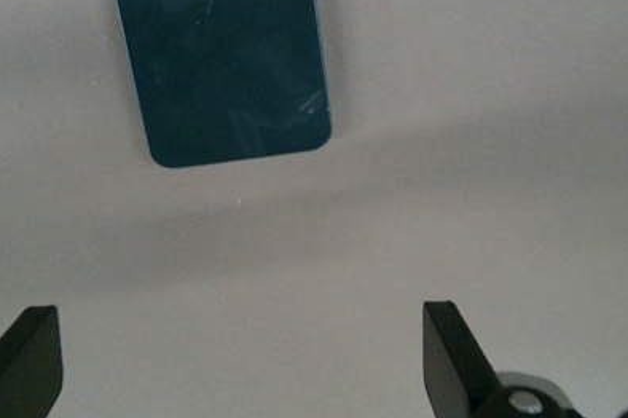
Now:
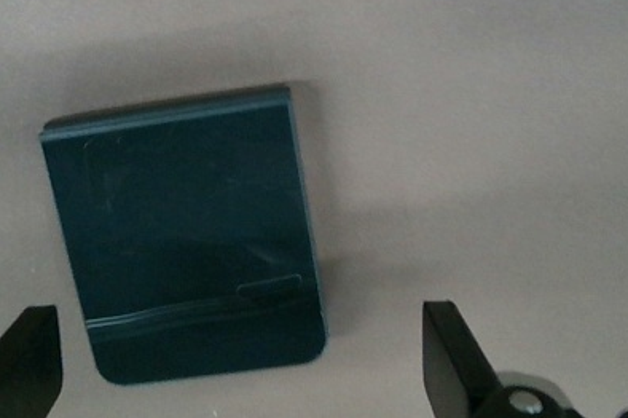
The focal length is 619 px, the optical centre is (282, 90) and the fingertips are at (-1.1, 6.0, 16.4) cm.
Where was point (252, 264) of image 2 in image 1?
[274, 70]
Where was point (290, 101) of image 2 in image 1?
out of view
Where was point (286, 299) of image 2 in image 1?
[300, 100]
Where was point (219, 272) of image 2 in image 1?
[248, 77]
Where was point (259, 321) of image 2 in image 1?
[278, 116]
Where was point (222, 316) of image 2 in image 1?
[249, 113]
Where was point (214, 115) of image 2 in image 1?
out of view
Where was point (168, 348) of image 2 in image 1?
[206, 137]
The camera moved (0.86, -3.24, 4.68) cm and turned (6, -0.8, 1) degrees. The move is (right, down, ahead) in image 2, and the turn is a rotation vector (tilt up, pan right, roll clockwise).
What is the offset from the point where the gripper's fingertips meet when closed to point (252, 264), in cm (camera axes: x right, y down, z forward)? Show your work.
Match in image 1: (274, 70)
Lens distortion: small
With the camera's turn undone = (274, 70) rotated by (-6, 0.8, -1) degrees = (283, 135)
Shift in y = 135 − 264 = -129 px
Pixels from centre = 135 − 90 = 45 px
Depth = (focal length × move down − pixels from centre × move ahead) ÷ shift = (619 × (-3.24) − 45 × 4.68) ÷ (-129) = (-2005.56 − 210.6) ÷ (-129) = -2216.16 ÷ (-129) = 17.2 cm
Right of the camera = (x − centre x) × depth ÷ focal length = (252 − 282) × 17.2 ÷ 619 = -0.8 cm
Down from the camera = (y − centre y) × depth ÷ focal length = (264 − 90) × 17.2 ÷ 619 = 4.8 cm
Offset = (right, down, depth) − fingertips = (-0.8, 4.8, 17.2) − (-1.1, 6.0, 16.4) = (0.3, -1.2, 0.8) cm
Between the fingers? maybe
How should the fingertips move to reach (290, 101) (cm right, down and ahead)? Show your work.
Match in image 1: out of view, so can't triangulate
Depth ≈ 16.7 cm
Right of the camera = (x − centre x) × depth ÷ focal length = (290 − 282) × 16.7 ÷ 619 = 0.2 cm
Down from the camera = (y − centre y) × depth ÷ focal length = (101 − 90) × 16.7 ÷ 619 = 0.3 cm
Offset = (right, down, depth) − fingertips = (0.2, 0.3, 16.7) − (-1.1, 6.0, 16.4) = (1.3, -5.7, 0.3) cm
Between the fingers? no
